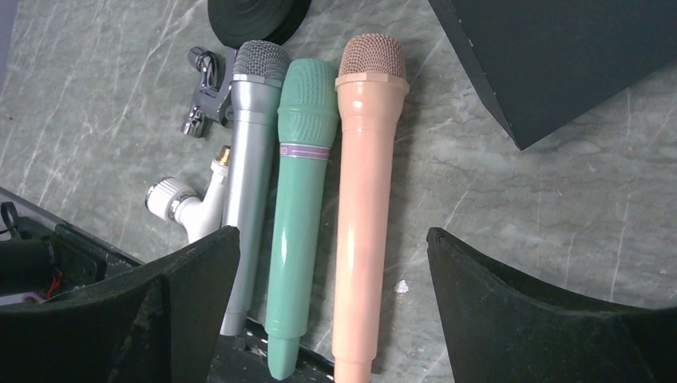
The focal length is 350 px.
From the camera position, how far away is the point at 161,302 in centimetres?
8.7

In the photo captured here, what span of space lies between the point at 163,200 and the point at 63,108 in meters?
0.284

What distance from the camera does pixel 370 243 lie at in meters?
0.223

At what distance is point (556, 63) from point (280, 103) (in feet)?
0.565

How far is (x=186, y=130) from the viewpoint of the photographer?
0.322 metres

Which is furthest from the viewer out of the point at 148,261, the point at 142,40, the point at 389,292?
the point at 142,40

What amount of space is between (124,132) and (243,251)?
0.776 ft

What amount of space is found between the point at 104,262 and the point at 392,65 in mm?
382

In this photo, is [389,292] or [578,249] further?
[389,292]

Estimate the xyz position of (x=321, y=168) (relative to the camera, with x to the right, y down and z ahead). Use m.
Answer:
(-0.017, -0.015, 0.251)

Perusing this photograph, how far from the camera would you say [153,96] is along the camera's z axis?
372 mm

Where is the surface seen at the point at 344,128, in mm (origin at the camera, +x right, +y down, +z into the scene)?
(0, -41, 231)

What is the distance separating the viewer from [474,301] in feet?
0.309

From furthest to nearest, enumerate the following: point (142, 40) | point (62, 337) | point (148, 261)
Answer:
point (142, 40) → point (148, 261) → point (62, 337)

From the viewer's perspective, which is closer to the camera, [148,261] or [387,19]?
[387,19]

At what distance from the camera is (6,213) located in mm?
458

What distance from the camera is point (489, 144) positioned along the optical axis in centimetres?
22.3

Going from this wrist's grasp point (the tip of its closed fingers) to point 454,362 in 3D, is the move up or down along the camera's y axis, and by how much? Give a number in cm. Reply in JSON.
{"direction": "down", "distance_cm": 3.7}

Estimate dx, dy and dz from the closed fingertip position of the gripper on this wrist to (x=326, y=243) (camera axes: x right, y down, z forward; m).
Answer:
(-0.008, 0.023, 0.121)

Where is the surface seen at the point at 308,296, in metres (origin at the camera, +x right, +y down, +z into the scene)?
(-0.027, 0.079, 0.256)

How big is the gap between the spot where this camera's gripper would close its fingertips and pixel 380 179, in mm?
83

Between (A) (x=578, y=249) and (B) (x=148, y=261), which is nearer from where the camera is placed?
(A) (x=578, y=249)

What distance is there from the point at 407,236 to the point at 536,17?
15.2 cm

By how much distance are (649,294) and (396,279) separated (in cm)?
14.1

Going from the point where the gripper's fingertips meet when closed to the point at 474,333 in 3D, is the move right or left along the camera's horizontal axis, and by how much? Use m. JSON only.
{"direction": "right", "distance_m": 0.041}

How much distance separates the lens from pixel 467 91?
0.758 ft

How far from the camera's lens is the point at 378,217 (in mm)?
224
